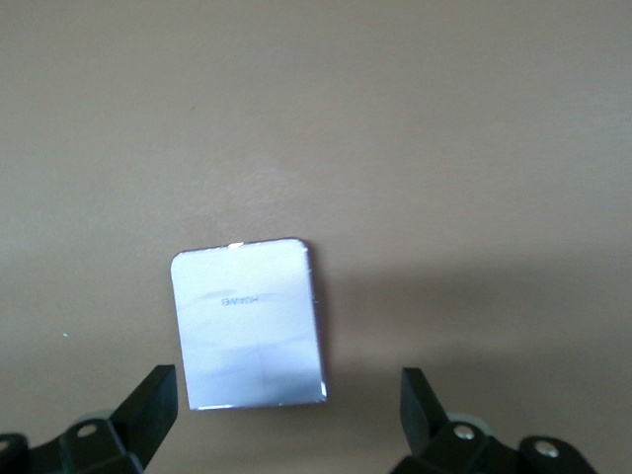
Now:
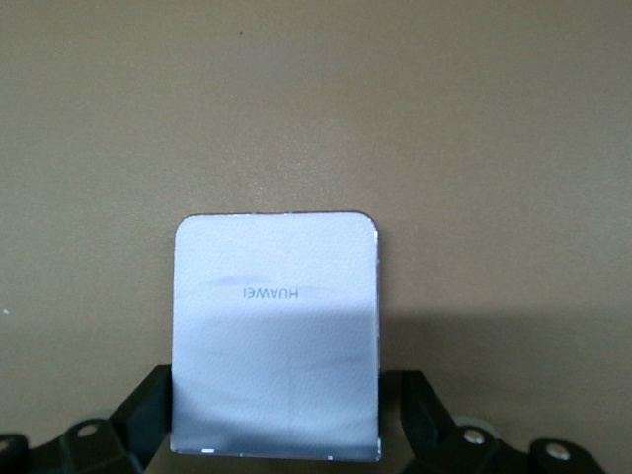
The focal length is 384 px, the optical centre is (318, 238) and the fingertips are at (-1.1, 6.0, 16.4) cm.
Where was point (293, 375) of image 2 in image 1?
[261, 353]
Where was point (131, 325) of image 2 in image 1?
[152, 332]
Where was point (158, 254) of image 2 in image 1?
[162, 281]
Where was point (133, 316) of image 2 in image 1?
[153, 326]
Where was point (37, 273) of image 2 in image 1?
[80, 305]
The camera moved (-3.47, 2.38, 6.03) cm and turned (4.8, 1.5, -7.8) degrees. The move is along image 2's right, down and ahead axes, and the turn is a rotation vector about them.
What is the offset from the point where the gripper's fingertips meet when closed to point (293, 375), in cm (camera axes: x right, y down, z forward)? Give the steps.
In image 1: (261, 353)
Lens distortion: small
Corrected for the turn = (261, 353) rotated by (-4.8, -1.5, 7.8) degrees = (231, 380)
Disparity in x = 231 - 293 = -62 px
Pixels from centre = 231 - 318 = -87 px
Depth = (focal length * move right - pixels from centre * move ahead) / disparity = (384 * (-3.47) - (-87) * 6.03) / (-62) = (-1332.48 - (-524.61)) / (-62) = -807.87 / (-62) = 13.0 cm
Right of the camera = (x - centre x) * depth / focal length = (293 - 318) * 13.0 / 384 = -0.8 cm
Down from the camera = (y - centre y) * depth / focal length = (375 - 238) * 13.0 / 384 = 4.6 cm
From the fingertips = (right, down, depth) - fingertips = (-0.8, 4.6, 13.0) - (-1.1, 6.0, 16.4) = (0.3, -1.4, -3.4) cm
If I closed now, would that point be between the fingertips? maybe
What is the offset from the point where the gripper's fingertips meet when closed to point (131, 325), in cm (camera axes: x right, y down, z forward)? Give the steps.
In image 1: (152, 332)
Lens distortion: small
Corrected for the turn = (152, 332) rotated by (-4.8, -1.5, 7.8) degrees = (122, 343)
Disparity in y = 343 - 325 = 18 px
Pixels from centre = 343 - 238 = 105 px
Depth = (focal length * move down - pixels from centre * move ahead) / disparity = (384 * 2.38 - 105 * 6.03) / 18 = (913.92 - 633.15) / 18 = 280.77 / 18 = 15.6 cm
Right of the camera = (x - centre x) * depth / focal length = (131 - 318) * 15.6 / 384 = -7.6 cm
Down from the camera = (y - centre y) * depth / focal length = (325 - 238) * 15.6 / 384 = 3.5 cm
From the fingertips = (right, down, depth) - fingertips = (-7.6, 3.5, 15.6) - (-1.1, 6.0, 16.4) = (-6.5, -2.5, -0.8) cm
If I closed now, would that point be between the fingertips? no
